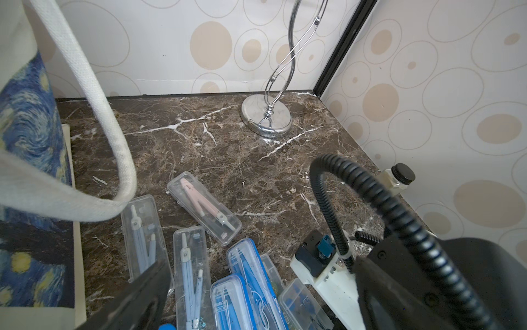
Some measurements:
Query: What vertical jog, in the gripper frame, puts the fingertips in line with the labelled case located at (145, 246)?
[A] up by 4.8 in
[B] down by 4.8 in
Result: [B]
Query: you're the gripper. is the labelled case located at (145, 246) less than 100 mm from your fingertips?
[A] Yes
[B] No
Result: [B]
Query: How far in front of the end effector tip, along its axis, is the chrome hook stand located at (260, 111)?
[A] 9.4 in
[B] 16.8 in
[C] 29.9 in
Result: [B]
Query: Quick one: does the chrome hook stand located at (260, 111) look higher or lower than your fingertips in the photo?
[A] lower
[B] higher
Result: [B]
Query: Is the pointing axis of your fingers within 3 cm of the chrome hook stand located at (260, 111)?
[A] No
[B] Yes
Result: [B]
